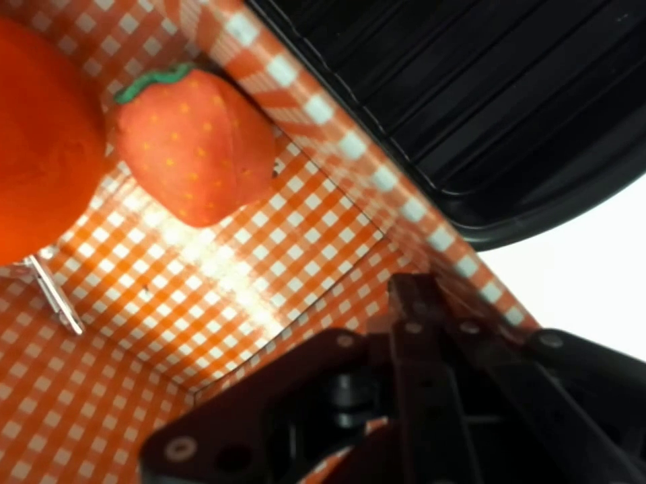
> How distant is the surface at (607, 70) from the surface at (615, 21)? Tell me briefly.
The real-world distance between the surface at (615, 21) and the surface at (607, 70) is approximately 18 mm.
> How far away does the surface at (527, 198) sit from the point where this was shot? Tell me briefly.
The surface at (527, 198) appears at a camera distance of 203 mm.
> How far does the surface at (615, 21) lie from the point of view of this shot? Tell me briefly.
Measured from the camera, the surface at (615, 21) is 194 mm away.
